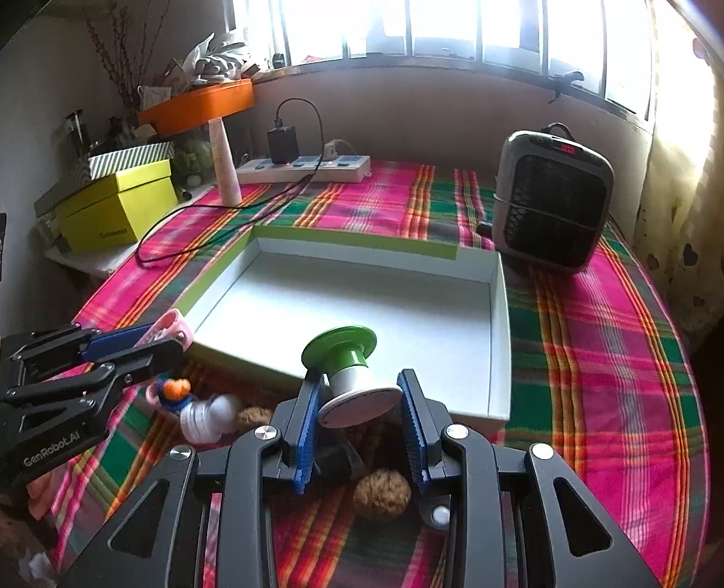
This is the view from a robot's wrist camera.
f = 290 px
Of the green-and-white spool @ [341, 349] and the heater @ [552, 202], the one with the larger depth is the heater.
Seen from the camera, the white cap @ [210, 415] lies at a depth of 14.5 centimetres.
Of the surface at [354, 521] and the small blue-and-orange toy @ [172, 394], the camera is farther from the small blue-and-orange toy @ [172, 394].
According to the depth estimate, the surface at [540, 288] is 24.0 centimetres from the camera.
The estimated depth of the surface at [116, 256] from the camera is 35.2 centimetres.
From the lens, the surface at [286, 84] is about 51.8 centimetres away.
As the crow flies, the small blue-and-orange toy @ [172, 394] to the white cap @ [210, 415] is 2.9 centimetres.
